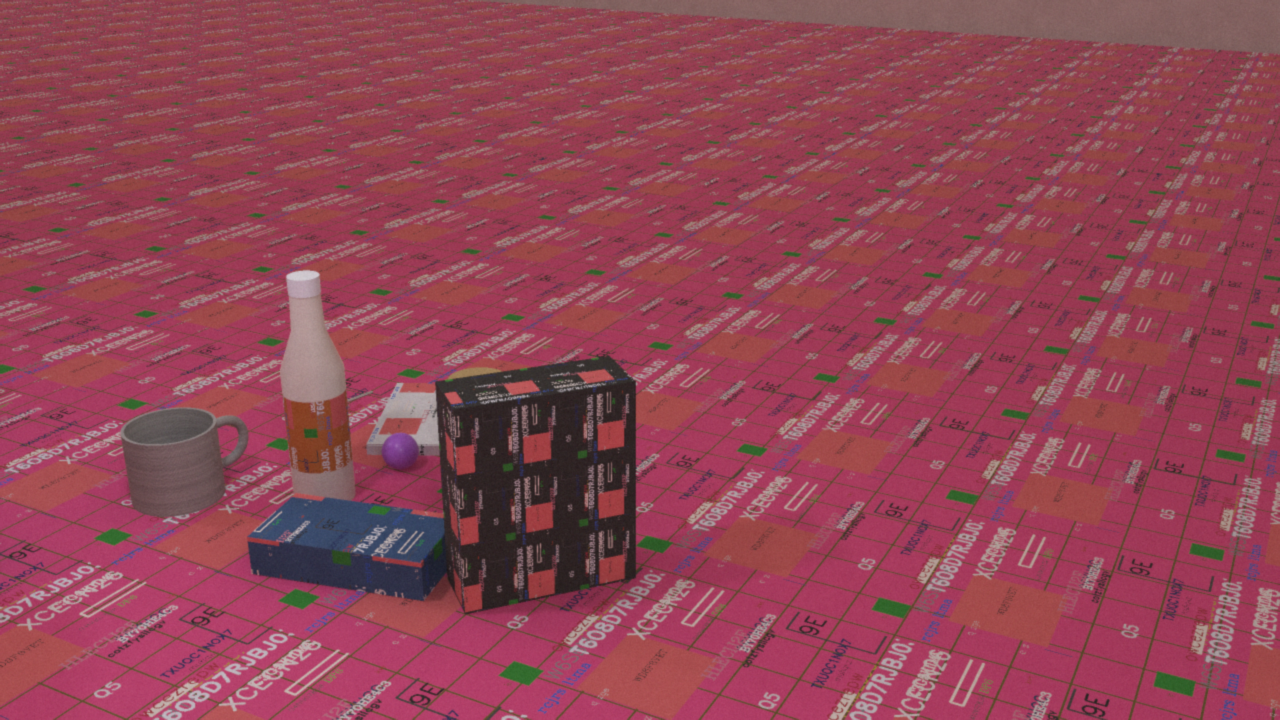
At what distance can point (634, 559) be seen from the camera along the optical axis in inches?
44.79

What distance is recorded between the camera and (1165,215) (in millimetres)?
2261

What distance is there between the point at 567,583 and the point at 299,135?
2005mm

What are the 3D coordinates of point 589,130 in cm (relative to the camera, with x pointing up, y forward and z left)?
(51.9, 292.1, 11.4)

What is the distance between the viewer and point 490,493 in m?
1.06

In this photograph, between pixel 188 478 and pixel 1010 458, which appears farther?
pixel 1010 458

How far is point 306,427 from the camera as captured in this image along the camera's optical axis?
1230 millimetres

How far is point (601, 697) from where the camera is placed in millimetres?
987

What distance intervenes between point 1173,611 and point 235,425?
903 millimetres

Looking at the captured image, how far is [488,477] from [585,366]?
0.13 meters

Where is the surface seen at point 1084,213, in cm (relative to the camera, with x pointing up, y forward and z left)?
(25.8, 227.3, -78.2)

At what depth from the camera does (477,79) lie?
3544 mm

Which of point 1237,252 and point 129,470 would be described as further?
point 1237,252

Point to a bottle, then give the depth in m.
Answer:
(315,398), 1.220 m

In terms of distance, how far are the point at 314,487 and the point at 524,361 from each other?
42.6cm

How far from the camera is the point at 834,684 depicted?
100.2 cm

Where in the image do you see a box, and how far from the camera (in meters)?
(538, 481), 1.073 meters

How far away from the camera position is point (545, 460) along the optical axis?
1069mm
